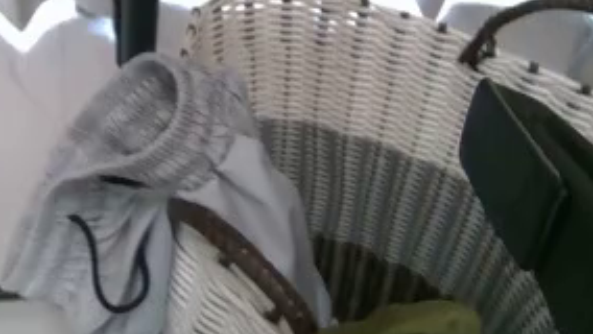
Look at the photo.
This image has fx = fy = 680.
Say the depth of the spot at pixel 420,218. Roughly is fine.
Around 71 cm.
distance camera the spot at pixel 401,178
Roughly is fine.
Around 69 cm.
I need to know: is the spot at pixel 218,216 over 47 cm from the camera? Write 1 for yes and 0 for no.
0
Which is the far one, the spot at pixel 170,216 or the spot at pixel 51,59?
The spot at pixel 51,59.
how far is the spot at pixel 218,216 from the spot at pixel 170,216 in real life
Roughly is fine.
Around 5 cm.
